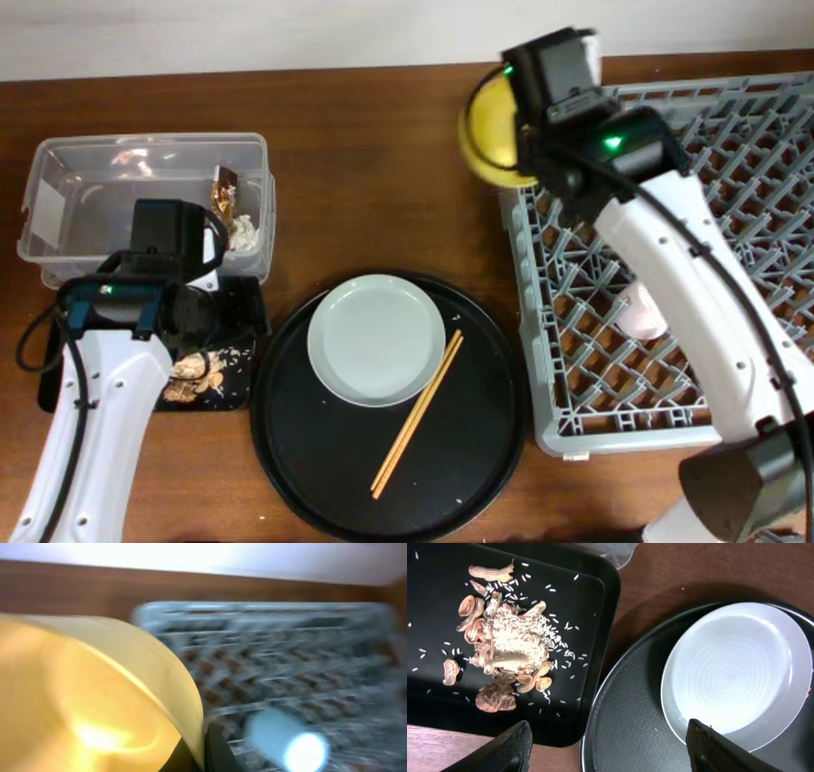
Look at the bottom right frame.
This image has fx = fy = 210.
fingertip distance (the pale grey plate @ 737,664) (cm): 23.0
